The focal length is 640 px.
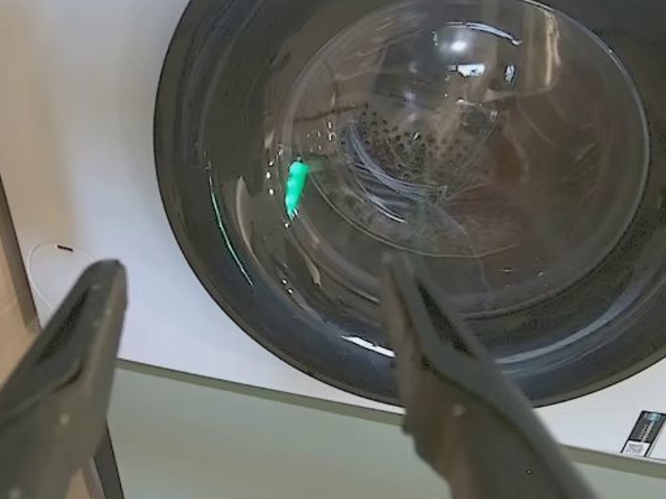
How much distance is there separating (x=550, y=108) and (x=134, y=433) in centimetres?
68.4

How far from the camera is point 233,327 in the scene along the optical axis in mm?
687

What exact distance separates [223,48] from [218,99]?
4.3cm

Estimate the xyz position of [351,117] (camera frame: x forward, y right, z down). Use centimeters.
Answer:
(54.1, 1.5, -11.2)

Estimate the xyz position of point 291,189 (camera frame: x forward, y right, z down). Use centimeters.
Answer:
(56.9, -3.8, -5.4)

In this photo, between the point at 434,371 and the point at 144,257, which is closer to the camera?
the point at 434,371

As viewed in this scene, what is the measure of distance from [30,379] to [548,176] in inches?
19.99

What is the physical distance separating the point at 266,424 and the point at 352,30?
50.6 centimetres

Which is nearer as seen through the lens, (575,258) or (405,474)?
(575,258)

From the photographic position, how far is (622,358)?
573mm

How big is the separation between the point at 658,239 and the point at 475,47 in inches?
8.07

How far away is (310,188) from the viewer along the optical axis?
1.890 ft

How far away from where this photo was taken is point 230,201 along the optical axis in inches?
21.79

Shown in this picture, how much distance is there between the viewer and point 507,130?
1.710 ft

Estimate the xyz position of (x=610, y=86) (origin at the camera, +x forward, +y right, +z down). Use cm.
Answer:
(47.4, 20.0, -11.9)

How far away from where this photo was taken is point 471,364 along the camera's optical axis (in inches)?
3.33

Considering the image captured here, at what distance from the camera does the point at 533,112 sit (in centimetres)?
50.8

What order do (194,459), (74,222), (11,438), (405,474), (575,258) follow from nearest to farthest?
1. (11,438)
2. (575,258)
3. (74,222)
4. (405,474)
5. (194,459)

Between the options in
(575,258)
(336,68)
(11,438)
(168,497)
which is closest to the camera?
(11,438)

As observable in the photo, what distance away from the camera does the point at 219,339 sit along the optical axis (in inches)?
27.79

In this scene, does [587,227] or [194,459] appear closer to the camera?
[587,227]

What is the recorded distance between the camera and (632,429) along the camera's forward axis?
2.195ft

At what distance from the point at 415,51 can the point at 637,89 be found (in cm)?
16.0
